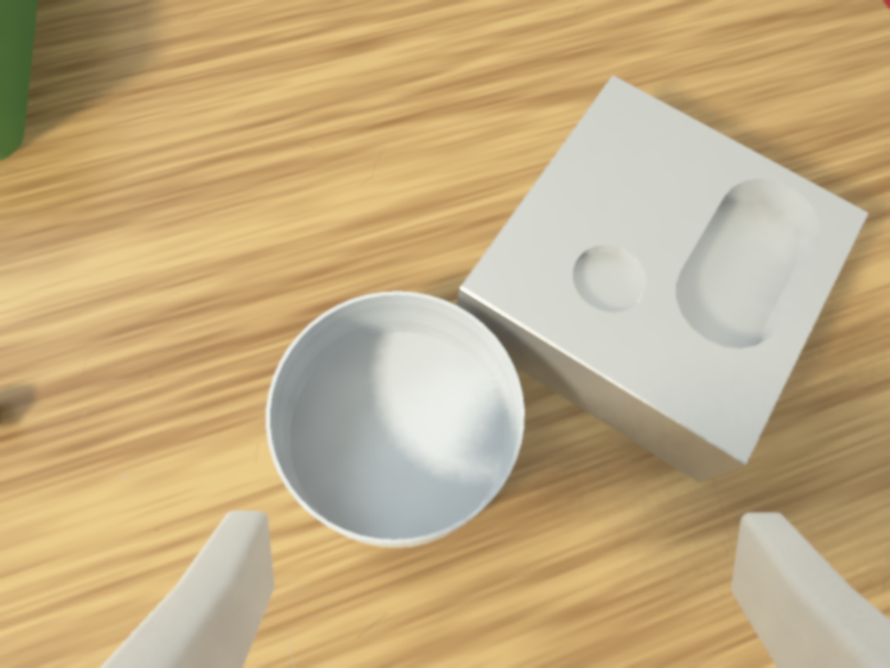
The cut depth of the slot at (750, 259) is 0.015 meters.
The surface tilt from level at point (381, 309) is 89 degrees.
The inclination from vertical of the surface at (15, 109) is 0 degrees.
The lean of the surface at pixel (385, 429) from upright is 90 degrees.
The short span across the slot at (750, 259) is 0.036 meters.
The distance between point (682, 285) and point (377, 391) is 0.116 meters.
